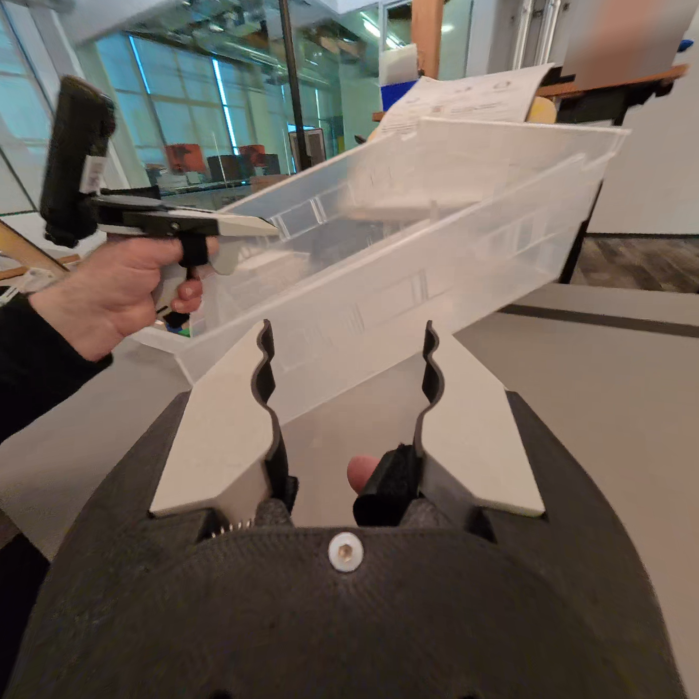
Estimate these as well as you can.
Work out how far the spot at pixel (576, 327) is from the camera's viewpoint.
Somewhere near 46.7 centimetres.
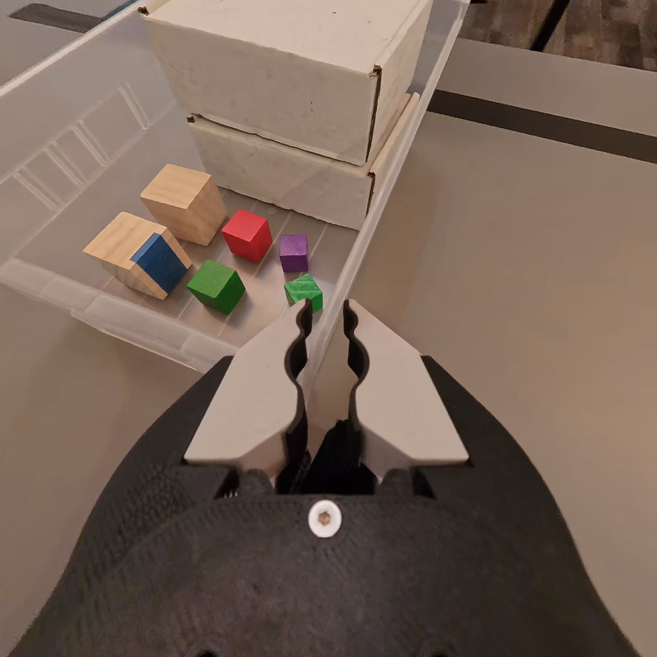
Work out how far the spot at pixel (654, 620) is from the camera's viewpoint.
Somewhere near 13.6 centimetres.
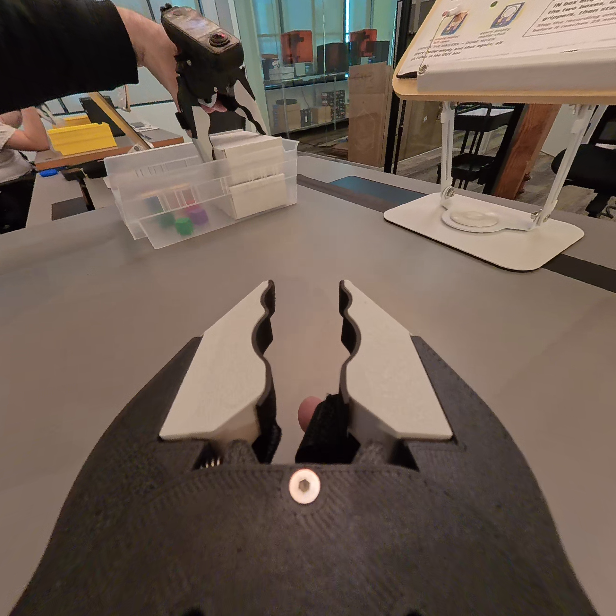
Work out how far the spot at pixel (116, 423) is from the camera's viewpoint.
Somewhere near 6.4 centimetres.
